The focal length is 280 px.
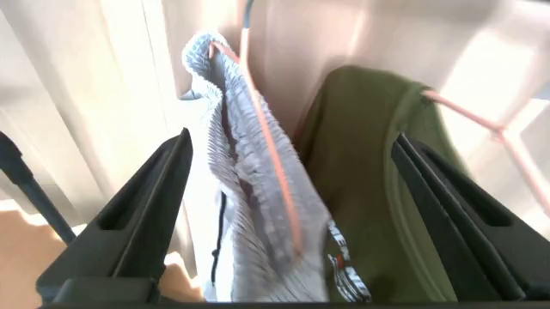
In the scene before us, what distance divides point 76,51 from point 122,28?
11.6cm

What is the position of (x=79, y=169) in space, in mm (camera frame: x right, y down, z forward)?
(-482, 34, 689)

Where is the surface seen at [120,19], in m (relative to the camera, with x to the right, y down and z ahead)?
(-0.225, -0.200, 0.407)

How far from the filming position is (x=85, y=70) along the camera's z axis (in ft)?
1.599

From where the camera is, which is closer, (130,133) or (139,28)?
(139,28)

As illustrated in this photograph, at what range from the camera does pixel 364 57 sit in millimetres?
385

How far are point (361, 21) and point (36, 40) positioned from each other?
20.25 inches

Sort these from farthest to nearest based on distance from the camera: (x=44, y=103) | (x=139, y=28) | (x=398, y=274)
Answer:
1. (x=44, y=103)
2. (x=139, y=28)
3. (x=398, y=274)

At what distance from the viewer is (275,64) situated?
1.299 ft

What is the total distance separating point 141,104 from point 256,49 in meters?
0.253

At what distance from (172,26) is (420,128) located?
1.105ft

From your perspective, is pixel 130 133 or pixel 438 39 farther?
pixel 130 133

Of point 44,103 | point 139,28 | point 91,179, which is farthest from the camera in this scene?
point 91,179

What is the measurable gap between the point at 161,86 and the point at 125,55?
0.072m

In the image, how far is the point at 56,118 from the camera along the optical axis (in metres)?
0.578

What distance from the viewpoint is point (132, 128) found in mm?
556

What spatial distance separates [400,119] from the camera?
291 millimetres

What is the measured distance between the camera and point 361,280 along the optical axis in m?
0.354

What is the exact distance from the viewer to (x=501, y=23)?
282 mm

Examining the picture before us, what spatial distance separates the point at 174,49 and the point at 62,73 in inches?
9.98

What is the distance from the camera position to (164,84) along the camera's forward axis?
46.1 centimetres

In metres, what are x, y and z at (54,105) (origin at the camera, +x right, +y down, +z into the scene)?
(-0.439, -0.101, 0.554)

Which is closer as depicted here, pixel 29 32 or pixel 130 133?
pixel 29 32
